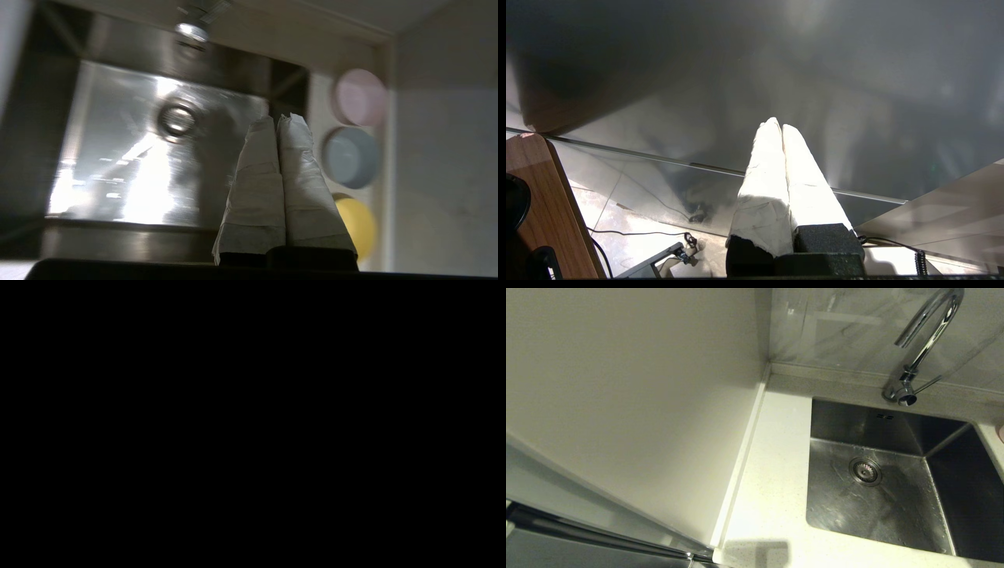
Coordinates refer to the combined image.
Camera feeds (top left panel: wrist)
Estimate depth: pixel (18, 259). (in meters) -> About 0.360 meters
